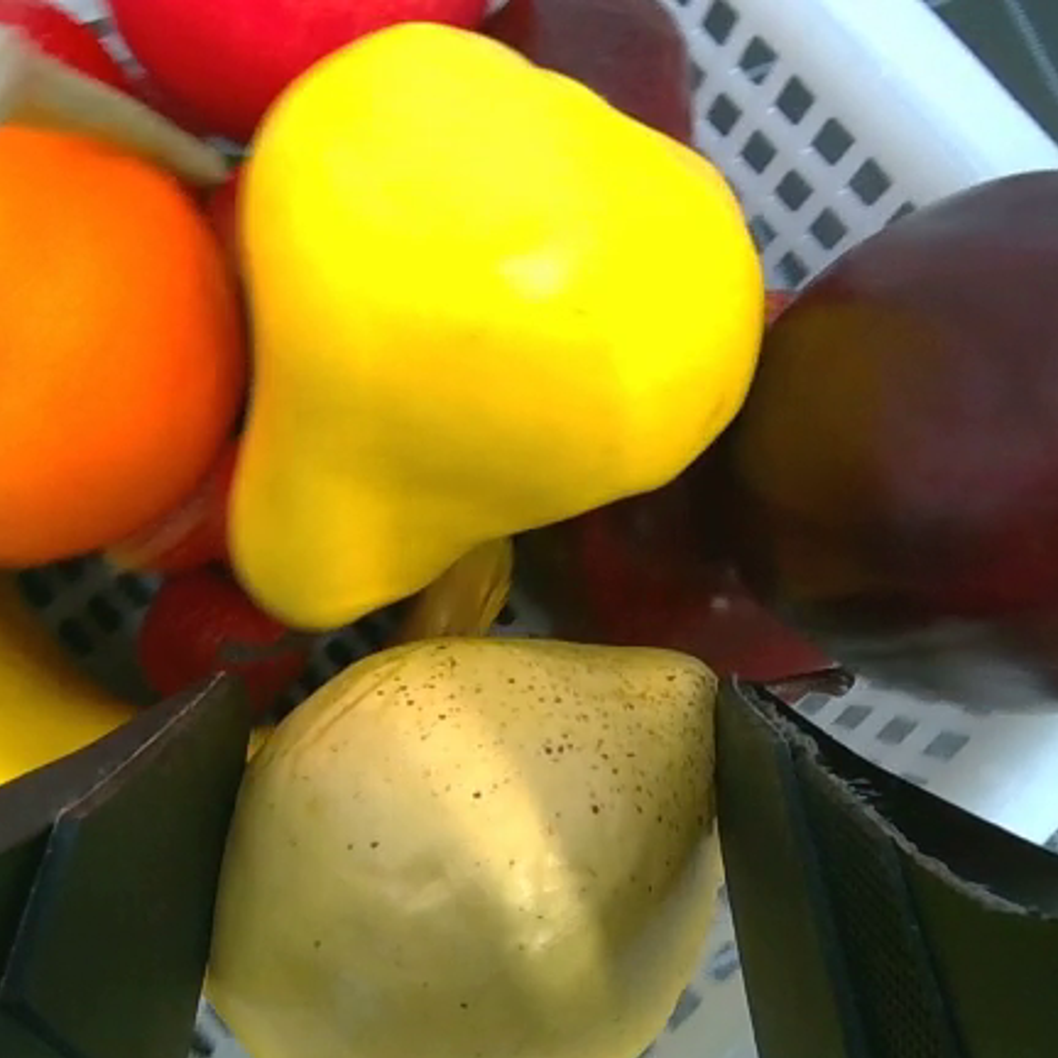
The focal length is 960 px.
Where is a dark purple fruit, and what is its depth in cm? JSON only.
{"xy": [1029, 442], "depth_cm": 10.7}
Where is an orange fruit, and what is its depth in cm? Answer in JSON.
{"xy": [3, 344], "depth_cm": 13.1}
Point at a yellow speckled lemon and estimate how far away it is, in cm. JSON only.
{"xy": [468, 958], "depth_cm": 10.8}
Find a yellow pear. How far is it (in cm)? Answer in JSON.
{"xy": [468, 273], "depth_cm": 10.8}
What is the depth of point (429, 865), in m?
0.110
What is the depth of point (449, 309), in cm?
10.9
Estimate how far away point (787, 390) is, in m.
0.131
